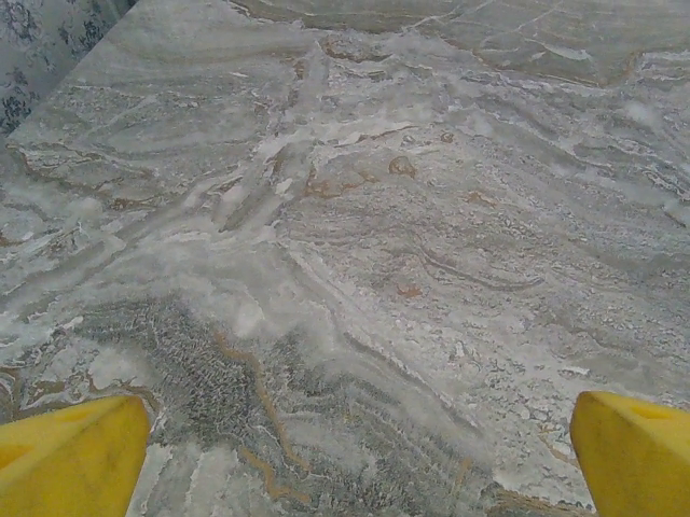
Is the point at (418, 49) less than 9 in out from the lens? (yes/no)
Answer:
no
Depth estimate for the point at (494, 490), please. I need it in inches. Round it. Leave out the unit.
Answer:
5
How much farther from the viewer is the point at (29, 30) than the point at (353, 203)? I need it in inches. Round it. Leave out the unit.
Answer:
4
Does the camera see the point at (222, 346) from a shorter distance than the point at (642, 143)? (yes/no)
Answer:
yes
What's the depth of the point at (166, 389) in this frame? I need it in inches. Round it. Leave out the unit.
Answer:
6
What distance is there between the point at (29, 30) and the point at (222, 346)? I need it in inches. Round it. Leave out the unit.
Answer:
13
